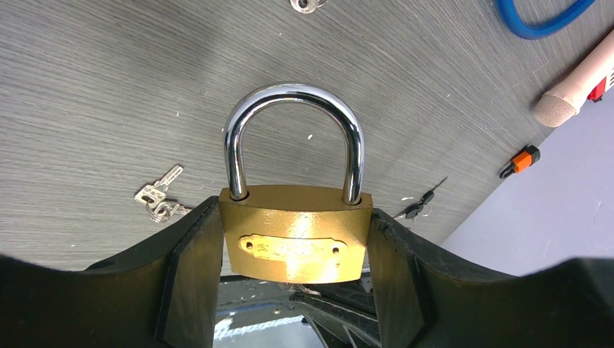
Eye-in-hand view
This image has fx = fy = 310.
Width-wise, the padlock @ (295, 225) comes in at 56mm.
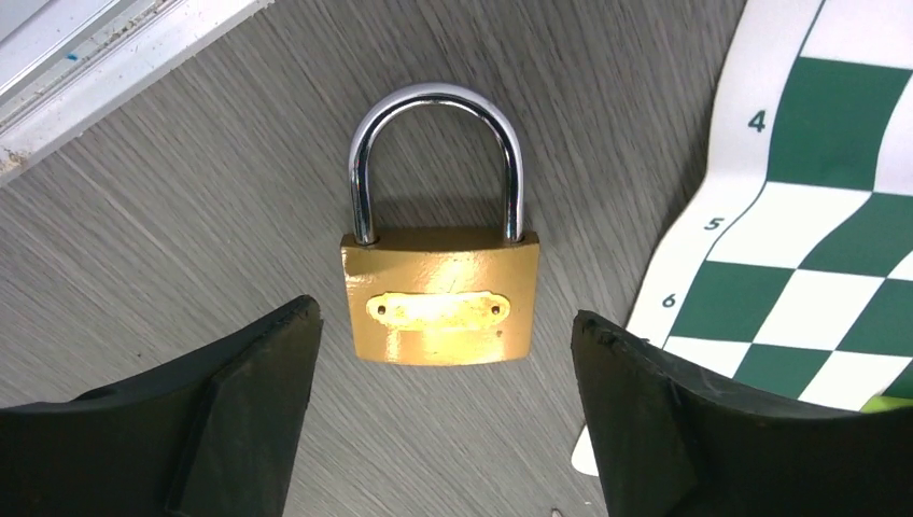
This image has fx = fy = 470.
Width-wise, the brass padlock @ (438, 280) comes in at 54mm.
